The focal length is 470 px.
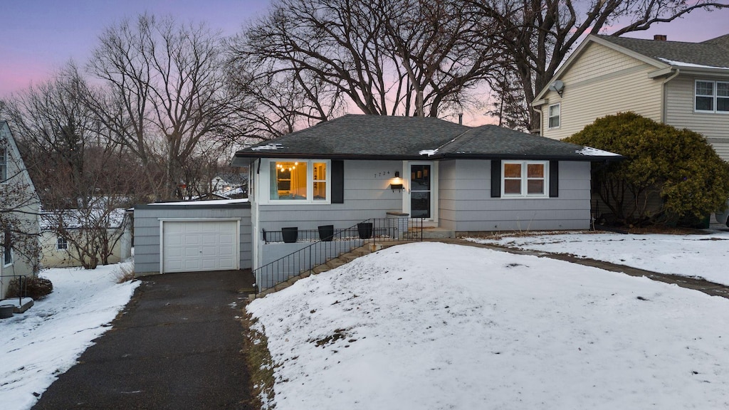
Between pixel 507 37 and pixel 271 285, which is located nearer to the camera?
pixel 271 285

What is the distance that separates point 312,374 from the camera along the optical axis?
5781 mm

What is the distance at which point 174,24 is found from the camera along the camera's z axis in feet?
110

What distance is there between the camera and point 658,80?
16.1m

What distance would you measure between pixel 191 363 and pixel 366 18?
85.8ft

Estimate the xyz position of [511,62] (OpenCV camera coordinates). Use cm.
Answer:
(784, -761, 2495)

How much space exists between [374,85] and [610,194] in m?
18.6

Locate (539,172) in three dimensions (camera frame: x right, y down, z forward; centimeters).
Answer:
(536, -99, 1436)

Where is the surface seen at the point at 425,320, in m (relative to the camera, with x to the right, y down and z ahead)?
(0.82, 1.55, 6.27)

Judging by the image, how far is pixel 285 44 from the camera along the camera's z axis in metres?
29.8

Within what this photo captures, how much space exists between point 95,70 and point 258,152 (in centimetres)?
2687

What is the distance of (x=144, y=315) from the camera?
1122cm

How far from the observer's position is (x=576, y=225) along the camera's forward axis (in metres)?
14.6

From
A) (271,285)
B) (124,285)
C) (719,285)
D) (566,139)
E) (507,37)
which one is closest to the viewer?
(719,285)

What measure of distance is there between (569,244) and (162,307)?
10299 millimetres

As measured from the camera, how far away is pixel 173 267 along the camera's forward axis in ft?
55.6

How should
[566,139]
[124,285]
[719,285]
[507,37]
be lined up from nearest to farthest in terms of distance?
[719,285] < [124,285] < [566,139] < [507,37]

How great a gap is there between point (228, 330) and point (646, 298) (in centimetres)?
751

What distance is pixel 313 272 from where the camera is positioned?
11.9 m

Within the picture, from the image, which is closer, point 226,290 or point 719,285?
point 719,285

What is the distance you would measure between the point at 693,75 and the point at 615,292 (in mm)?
13224

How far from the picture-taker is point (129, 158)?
36.8m

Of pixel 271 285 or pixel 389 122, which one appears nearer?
pixel 271 285
